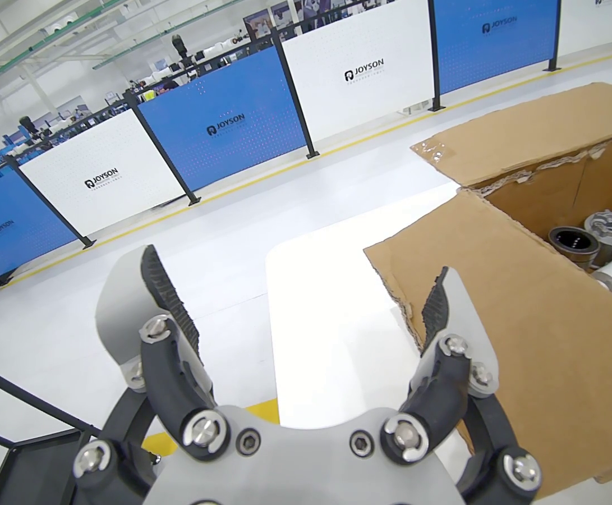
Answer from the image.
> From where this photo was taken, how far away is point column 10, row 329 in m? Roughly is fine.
2.0
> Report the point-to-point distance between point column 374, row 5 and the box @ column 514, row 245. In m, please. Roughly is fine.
3.2
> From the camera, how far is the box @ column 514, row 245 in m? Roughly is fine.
0.2
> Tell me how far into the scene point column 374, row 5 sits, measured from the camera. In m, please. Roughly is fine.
2.4
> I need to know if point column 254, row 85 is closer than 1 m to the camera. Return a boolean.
False
